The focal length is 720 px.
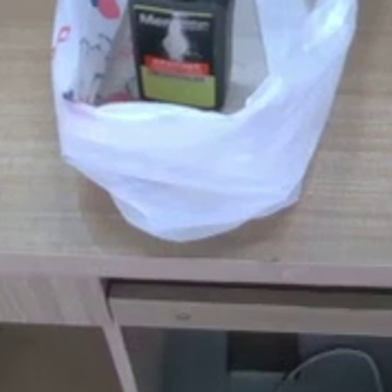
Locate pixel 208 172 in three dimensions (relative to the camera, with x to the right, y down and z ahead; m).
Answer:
(0.005, -0.012, 0.408)

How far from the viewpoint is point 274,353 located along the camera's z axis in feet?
3.76

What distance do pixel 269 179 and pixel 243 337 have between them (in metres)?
0.77

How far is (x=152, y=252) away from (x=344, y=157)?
144 mm

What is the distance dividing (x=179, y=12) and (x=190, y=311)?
22.5cm

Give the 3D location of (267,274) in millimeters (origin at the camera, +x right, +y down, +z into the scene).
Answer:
(43, 49, 456)

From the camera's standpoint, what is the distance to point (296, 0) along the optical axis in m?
0.56

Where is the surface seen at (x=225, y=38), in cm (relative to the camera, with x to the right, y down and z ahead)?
(1.7, -9.6, 45.6)

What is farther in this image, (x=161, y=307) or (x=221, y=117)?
(x=161, y=307)

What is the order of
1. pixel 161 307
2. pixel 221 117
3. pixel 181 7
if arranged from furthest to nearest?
pixel 161 307
pixel 181 7
pixel 221 117

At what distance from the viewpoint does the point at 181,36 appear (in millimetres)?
453

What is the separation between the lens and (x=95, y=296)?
21.03 inches

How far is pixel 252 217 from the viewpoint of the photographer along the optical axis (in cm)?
43.7

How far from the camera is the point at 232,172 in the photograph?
1.347 ft

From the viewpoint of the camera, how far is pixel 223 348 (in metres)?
1.15

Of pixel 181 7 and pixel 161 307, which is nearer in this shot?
pixel 181 7

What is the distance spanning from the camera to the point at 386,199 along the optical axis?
1.553ft

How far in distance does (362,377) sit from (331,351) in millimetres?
62

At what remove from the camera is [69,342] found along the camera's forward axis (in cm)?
103.8

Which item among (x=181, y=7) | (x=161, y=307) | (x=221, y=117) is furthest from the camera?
(x=161, y=307)

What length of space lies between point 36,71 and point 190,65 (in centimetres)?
12.7

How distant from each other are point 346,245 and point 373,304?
0.08 m
